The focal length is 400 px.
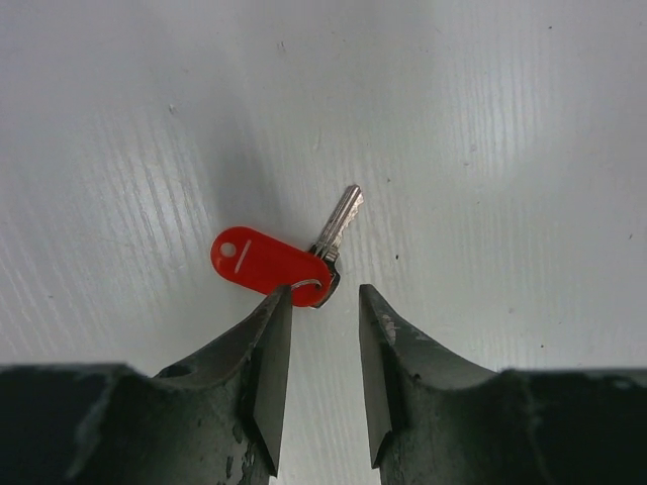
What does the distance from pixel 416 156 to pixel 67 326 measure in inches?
5.88

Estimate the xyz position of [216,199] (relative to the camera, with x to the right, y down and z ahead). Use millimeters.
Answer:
(-42, -16, 146)

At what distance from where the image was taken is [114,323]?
0.151 metres

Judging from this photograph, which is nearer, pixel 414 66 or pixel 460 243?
pixel 414 66

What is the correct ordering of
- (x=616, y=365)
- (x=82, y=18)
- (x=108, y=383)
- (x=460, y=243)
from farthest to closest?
(x=616, y=365) > (x=460, y=243) > (x=82, y=18) > (x=108, y=383)

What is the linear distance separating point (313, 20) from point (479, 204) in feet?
0.322

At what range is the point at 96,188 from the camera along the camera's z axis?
0.137 meters

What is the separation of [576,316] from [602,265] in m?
0.028

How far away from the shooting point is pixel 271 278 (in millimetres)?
152

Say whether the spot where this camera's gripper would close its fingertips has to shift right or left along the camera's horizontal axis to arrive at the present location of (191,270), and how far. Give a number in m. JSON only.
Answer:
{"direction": "left", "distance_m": 0.051}

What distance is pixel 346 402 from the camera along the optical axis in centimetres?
18.3

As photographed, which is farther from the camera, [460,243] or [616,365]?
[616,365]

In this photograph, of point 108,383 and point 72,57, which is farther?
point 72,57

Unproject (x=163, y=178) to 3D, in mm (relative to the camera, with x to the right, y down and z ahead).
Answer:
(-59, -23, 140)

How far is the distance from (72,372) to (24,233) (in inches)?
5.23

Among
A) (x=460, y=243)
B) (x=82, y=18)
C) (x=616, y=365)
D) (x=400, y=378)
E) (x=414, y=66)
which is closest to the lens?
(x=400, y=378)

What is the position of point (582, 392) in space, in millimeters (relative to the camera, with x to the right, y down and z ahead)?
(21, 12, 32)

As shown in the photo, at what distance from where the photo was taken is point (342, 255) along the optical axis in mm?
162

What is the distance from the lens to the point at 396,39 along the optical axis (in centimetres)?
14.4

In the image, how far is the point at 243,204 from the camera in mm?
148

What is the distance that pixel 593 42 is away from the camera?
0.159 meters

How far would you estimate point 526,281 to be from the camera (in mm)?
185

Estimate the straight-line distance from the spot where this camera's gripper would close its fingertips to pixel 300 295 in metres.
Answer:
0.012

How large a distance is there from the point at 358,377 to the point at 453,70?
0.136 m

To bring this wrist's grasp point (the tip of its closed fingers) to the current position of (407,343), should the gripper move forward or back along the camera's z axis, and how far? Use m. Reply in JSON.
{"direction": "back", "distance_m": 0.060}

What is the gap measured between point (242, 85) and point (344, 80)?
3.7 centimetres

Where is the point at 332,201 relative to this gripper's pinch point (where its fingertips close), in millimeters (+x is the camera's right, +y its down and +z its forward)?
(3, -35, 6)
